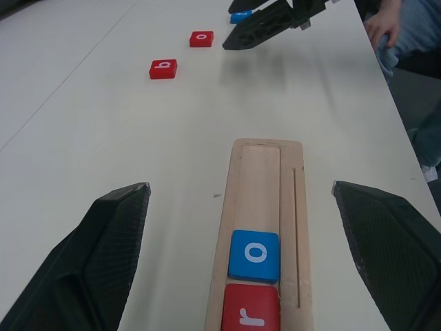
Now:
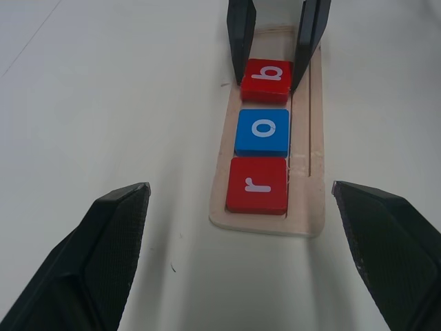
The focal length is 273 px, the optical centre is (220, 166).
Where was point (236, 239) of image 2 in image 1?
out of view
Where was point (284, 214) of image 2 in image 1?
out of view
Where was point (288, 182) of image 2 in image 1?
[279, 313]
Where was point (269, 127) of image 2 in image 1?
[261, 251]
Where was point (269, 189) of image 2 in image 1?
[262, 323]
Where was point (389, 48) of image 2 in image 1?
[361, 173]
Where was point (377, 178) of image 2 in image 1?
[360, 310]
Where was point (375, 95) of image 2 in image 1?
hidden
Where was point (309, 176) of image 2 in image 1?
[298, 307]
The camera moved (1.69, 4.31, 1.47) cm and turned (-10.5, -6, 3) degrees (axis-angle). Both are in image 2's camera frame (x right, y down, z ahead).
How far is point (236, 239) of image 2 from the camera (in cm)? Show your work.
Same point in image 1: out of view, so can't triangulate
Depth: about 14.0 cm
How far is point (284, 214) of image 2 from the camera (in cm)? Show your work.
Same point in image 1: out of view, so can't triangulate
Depth: about 13.6 cm
